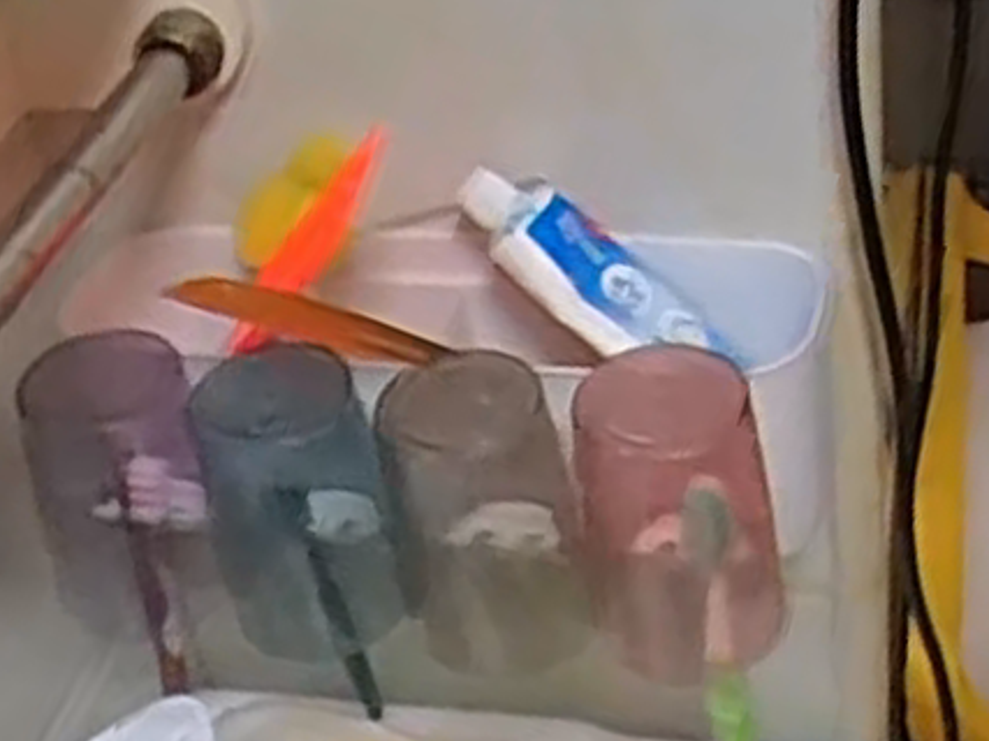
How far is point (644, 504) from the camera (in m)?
0.507
